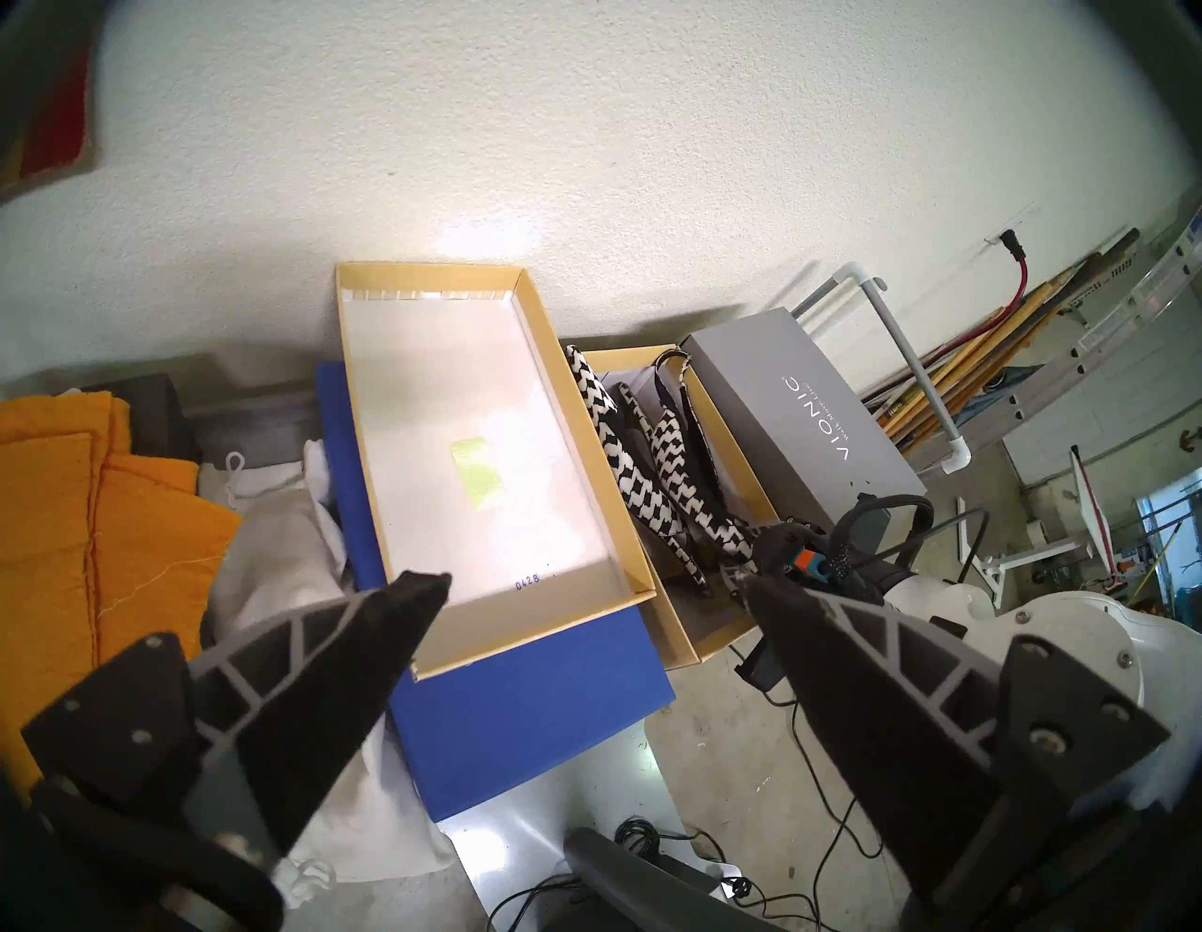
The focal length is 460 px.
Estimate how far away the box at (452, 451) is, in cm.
31.1
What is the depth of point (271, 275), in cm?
28.5
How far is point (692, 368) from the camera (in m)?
0.464
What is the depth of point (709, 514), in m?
0.389
